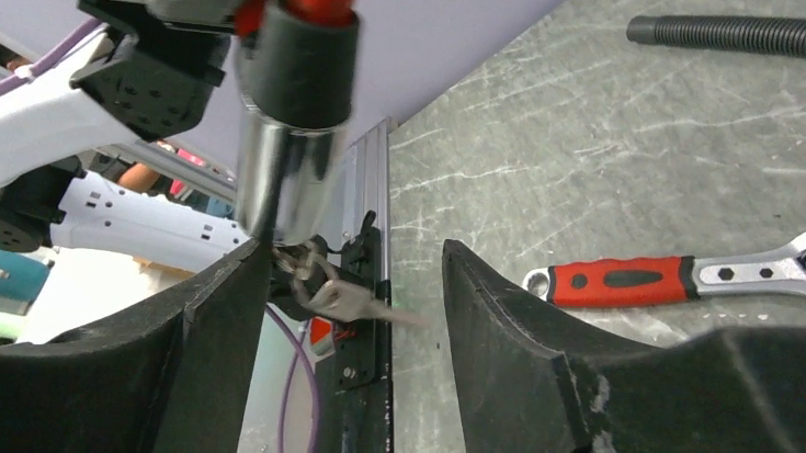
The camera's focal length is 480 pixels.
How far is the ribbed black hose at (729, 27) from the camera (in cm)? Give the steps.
True span: about 2.6 cm
Endpoints: (727, 50), (731, 15)
Apparent span = sqrt((731 - 727)^2 + (50 - 15)^2) = 35 px
Distance = focal length * true span / apparent span = 480 * 2.6 / 35 = 35.7 cm
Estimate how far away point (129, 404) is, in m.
0.063
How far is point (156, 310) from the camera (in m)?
0.086
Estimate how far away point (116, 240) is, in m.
0.434
